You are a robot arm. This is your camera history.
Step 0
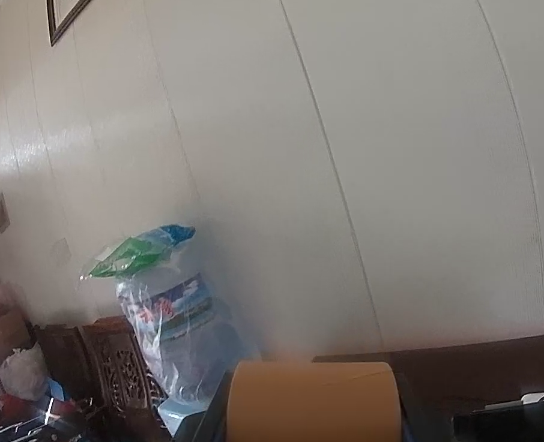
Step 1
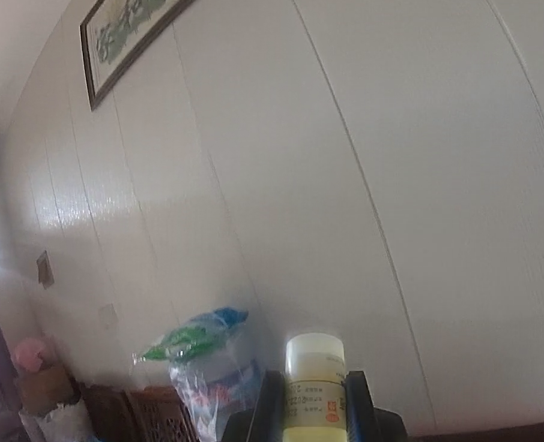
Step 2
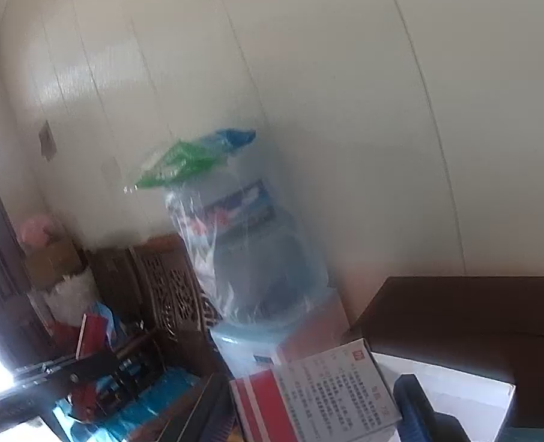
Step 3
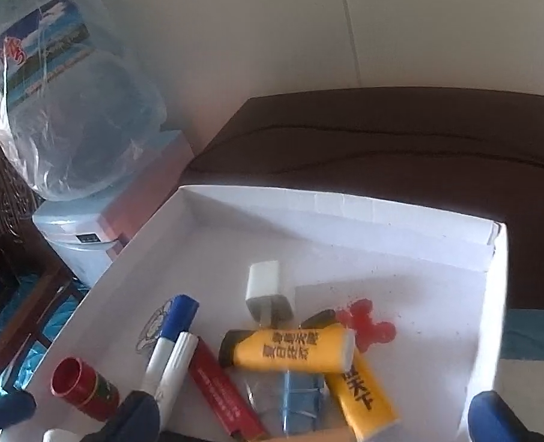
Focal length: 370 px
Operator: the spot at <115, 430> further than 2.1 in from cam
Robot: Yes
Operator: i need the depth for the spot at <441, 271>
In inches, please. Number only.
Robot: 8.5
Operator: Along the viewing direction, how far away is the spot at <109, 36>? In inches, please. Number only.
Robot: 19.4
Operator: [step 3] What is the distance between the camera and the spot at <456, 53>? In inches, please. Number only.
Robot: 16.7
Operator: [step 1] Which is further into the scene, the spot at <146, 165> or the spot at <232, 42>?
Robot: spot at <146, 165>
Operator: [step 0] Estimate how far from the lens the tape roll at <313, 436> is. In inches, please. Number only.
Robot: 3.3
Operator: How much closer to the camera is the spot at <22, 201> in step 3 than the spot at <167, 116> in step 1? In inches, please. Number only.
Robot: 6.7
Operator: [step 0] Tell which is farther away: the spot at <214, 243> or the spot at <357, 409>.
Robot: spot at <214, 243>
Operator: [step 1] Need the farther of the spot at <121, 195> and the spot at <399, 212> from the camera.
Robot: spot at <121, 195>
